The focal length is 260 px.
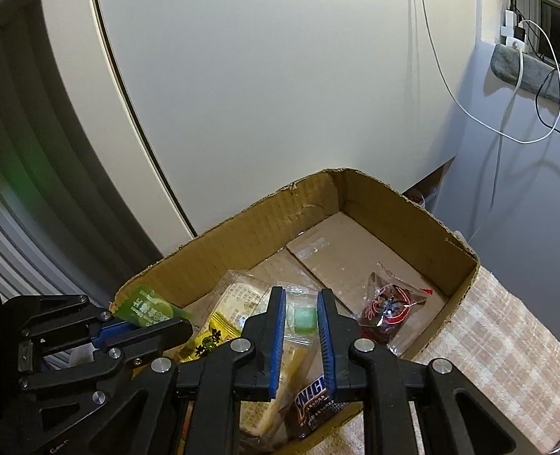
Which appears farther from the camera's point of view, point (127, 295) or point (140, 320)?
point (127, 295)

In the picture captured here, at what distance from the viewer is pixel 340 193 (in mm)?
268

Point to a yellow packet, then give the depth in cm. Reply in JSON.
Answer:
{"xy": [208, 334], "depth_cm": 15.6}

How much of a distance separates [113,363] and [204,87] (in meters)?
0.205

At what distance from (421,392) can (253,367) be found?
0.178ft

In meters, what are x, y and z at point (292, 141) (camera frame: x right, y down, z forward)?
(0.013, -0.094, 0.270)

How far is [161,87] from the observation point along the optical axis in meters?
0.166

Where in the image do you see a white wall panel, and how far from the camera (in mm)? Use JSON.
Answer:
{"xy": [276, 93], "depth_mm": 224}

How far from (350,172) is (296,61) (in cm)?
12.3

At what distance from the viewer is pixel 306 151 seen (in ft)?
0.946

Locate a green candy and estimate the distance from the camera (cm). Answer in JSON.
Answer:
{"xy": [303, 316], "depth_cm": 12.3}

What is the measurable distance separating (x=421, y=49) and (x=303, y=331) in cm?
40.4

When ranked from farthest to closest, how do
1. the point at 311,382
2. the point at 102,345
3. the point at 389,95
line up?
the point at 389,95 → the point at 311,382 → the point at 102,345

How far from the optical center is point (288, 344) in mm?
164

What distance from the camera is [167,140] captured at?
196mm

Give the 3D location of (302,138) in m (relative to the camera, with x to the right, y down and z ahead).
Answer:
(0.024, -0.099, 0.274)

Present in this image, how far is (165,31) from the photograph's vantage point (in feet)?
0.453

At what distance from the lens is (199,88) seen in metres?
0.184

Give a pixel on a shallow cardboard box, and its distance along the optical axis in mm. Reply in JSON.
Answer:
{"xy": [250, 225], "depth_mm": 233}

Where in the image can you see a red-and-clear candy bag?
(388,304)

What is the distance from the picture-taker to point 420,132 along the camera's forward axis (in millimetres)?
392

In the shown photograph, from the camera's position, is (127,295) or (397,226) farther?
(397,226)
